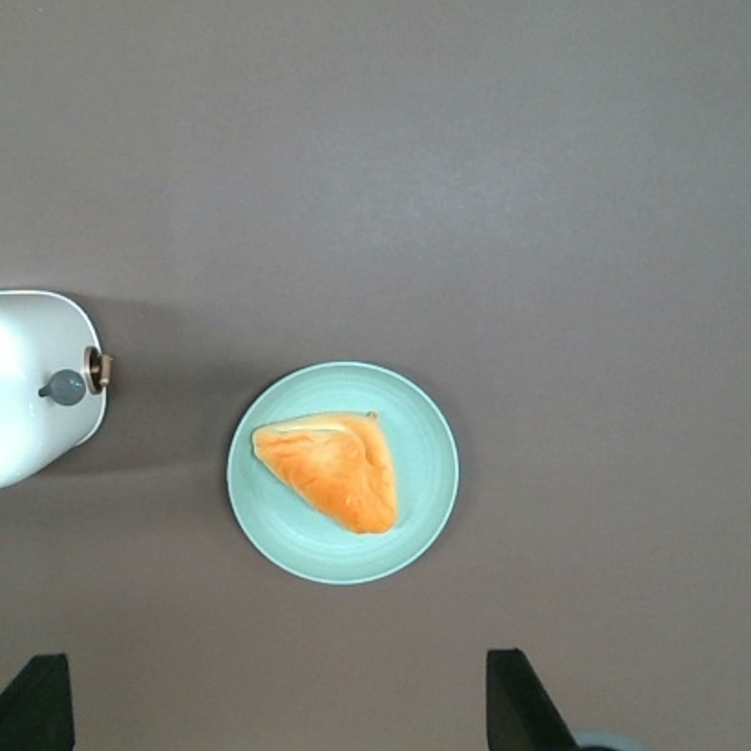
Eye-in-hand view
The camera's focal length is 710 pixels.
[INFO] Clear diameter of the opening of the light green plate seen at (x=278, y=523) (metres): 0.183 meters
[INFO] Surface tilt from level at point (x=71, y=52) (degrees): 0°
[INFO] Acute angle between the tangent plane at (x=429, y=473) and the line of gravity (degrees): 80°
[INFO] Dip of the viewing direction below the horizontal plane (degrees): 81°
